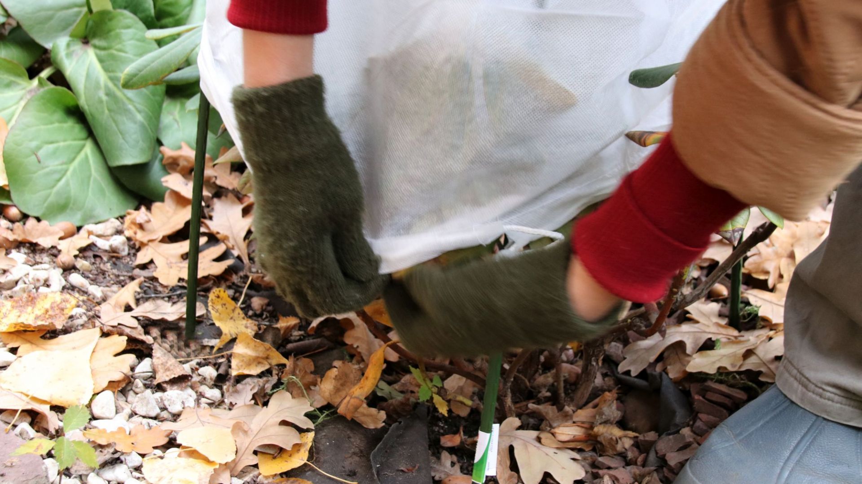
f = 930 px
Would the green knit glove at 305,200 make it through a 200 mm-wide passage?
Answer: yes
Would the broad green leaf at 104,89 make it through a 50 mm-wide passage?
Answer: no
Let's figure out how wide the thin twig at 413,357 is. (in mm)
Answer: 5 mm
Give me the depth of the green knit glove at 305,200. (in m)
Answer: 0.688 m
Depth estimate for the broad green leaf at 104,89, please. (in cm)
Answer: 120.3 cm
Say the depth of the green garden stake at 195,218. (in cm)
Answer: 94.0 cm
